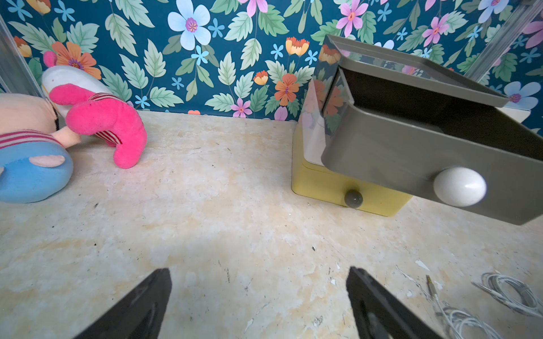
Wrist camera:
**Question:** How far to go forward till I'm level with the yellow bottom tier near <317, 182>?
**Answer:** Roughly 222 millimeters

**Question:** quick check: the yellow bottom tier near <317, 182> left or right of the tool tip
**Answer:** Right

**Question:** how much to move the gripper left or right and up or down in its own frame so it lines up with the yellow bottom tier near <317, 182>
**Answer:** Right: 96 millimeters, then down: 78 millimeters

